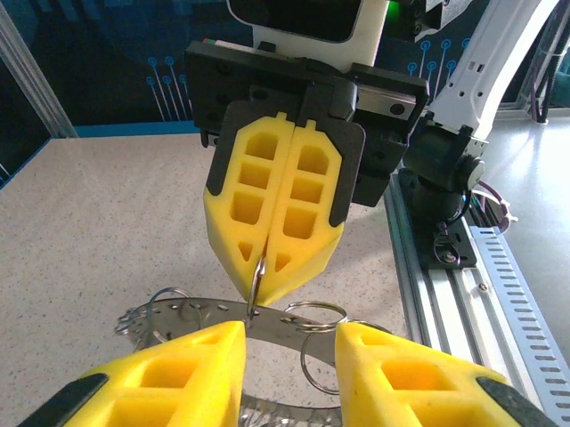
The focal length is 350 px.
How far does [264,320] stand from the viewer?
12.2cm

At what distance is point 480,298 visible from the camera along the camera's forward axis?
0.407 metres

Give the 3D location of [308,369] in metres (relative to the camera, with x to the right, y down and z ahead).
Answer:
(0.025, 0.166, 0.366)

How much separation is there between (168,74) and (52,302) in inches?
19.25

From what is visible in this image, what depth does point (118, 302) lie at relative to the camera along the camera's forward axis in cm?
44.7

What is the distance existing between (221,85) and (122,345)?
37.3 cm

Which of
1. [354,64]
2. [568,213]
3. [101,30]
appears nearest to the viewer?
[354,64]

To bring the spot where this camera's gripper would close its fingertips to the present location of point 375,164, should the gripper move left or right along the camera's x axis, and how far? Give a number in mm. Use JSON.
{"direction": "right", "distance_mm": 42}

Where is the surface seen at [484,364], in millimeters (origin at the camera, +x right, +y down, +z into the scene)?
(206, 156, 354)

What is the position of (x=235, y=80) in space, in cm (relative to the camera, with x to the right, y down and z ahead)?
(-2.0, -5.4, 14.0)

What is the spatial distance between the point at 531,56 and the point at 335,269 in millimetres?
556

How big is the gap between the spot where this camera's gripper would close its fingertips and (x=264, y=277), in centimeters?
2.7

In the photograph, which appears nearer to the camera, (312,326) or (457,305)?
(312,326)

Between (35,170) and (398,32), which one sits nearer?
(398,32)

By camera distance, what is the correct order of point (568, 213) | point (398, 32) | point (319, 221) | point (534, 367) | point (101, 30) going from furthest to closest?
point (101, 30) > point (568, 213) > point (534, 367) > point (398, 32) > point (319, 221)

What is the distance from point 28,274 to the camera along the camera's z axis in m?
0.495

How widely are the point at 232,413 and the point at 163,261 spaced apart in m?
0.445

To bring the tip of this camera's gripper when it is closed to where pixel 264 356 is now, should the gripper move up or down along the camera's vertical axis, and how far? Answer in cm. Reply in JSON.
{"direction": "down", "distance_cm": 12.4}

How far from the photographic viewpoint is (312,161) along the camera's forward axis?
12.9cm

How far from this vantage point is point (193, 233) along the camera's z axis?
1.722 feet

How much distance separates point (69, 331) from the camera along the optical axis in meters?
0.424

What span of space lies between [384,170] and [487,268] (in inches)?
13.74

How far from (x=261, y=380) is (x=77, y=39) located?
722 mm

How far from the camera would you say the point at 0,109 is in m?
0.679

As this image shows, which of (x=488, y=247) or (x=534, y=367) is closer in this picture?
(x=534, y=367)

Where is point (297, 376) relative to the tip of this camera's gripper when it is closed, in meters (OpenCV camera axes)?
(0.011, 0.138, 0.269)

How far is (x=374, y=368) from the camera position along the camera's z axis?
2.63 inches
